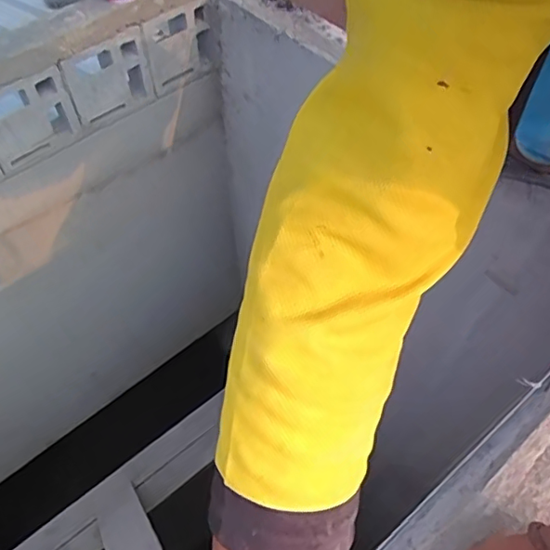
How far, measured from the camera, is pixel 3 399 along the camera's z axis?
1.699 m

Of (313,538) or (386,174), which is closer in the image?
(386,174)

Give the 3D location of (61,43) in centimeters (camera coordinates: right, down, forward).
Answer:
(-44.7, -48.6, 108.6)

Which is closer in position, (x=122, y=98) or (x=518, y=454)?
(x=518, y=454)

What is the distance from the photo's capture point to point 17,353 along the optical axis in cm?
161.8

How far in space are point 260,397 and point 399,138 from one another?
0.123 meters

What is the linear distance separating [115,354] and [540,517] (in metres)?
1.702

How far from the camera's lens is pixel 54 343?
1.711m

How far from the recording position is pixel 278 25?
1097 millimetres

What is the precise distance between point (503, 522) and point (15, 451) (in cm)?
183.9

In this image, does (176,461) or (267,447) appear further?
(176,461)

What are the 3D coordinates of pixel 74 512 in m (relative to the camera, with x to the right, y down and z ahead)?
(-0.678, 0.804, 1.785)

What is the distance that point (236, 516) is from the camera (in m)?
0.248

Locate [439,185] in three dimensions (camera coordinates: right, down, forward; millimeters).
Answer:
(65, -36, 215)

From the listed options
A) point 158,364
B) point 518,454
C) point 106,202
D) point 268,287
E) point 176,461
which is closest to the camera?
point 268,287

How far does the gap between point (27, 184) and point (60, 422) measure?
1055mm

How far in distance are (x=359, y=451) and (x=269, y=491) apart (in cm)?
4.8

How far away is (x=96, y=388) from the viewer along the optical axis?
1968mm

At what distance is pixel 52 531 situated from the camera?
1.762m

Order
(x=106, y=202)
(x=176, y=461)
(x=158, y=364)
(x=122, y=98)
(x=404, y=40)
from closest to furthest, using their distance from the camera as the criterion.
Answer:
(x=404, y=40) < (x=122, y=98) < (x=106, y=202) < (x=176, y=461) < (x=158, y=364)

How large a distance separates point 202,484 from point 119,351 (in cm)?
56.0

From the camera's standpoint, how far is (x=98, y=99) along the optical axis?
1.220 meters

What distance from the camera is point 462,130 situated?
206 mm
